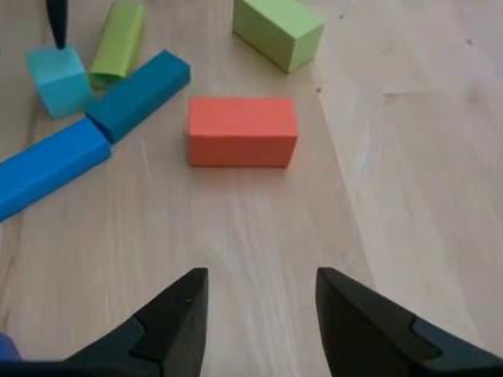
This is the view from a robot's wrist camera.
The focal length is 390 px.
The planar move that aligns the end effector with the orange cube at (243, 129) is 0.1 cm left and 2.6 cm up.
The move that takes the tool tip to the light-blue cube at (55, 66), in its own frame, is 11.1 cm left, 6.0 cm up and 14.8 cm forward.
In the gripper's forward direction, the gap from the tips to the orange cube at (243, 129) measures 12.0 cm.
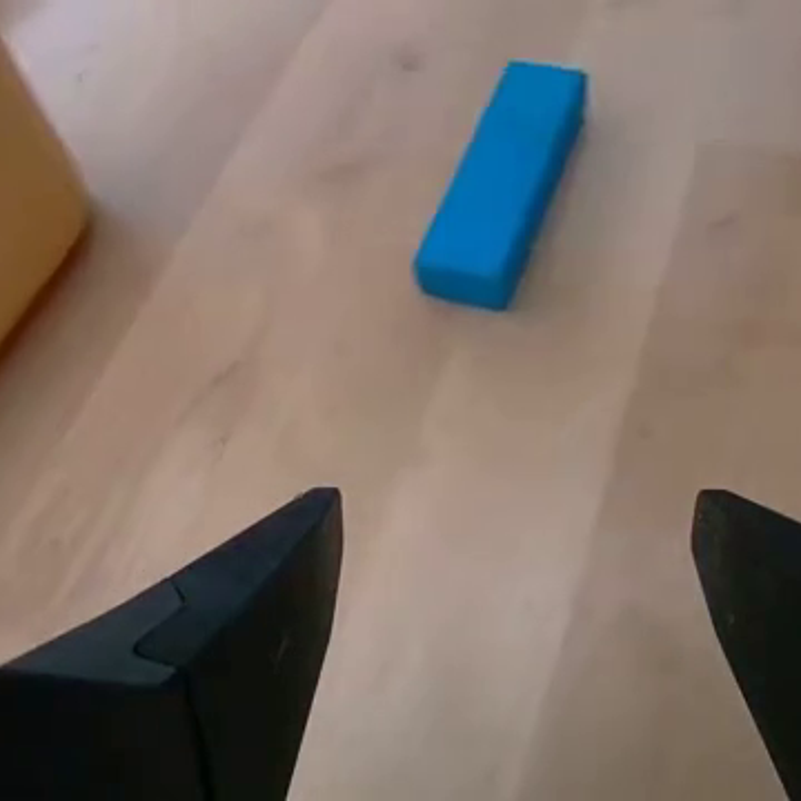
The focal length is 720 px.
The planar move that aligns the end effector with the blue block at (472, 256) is 0.5 cm left and 2.9 cm up.
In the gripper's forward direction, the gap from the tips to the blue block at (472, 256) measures 8.6 cm.
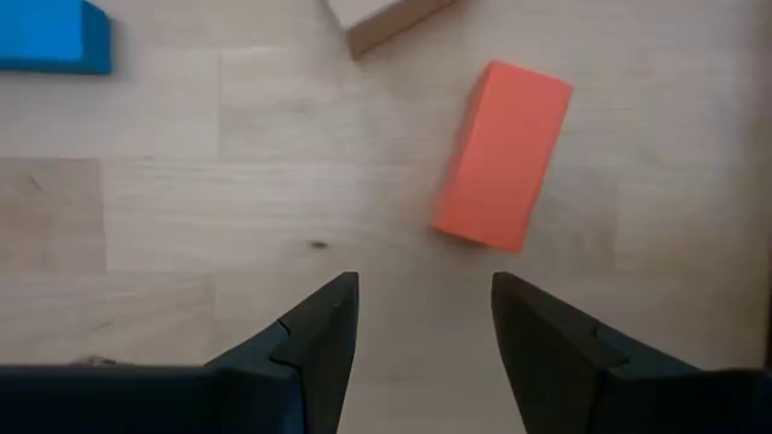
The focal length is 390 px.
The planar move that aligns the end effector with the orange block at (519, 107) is 3.5 cm right and 4.5 cm up.
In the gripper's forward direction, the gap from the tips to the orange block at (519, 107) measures 4.4 cm.
